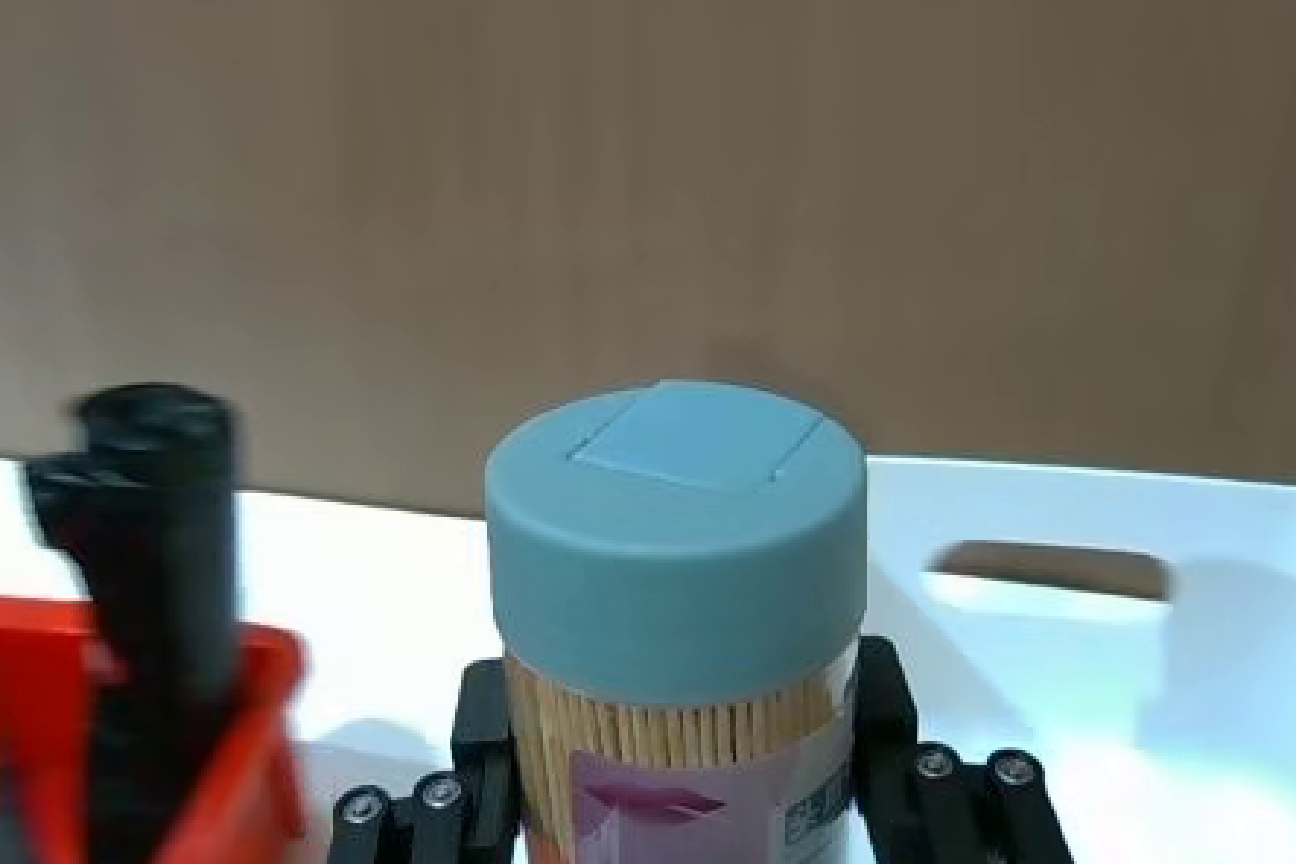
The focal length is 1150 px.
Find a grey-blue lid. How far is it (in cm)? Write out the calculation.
Pixel: (675, 526)
Edges: (491, 542), (865, 542)
Apparent size = 865 − 491 = 374 px
True size ≈ 4.2 cm
Depth = focal length × true size / apparent size = 1150 × 4.2 / 374 = 12.9 cm
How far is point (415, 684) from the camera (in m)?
0.45
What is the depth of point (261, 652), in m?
0.36
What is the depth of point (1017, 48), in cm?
39.3
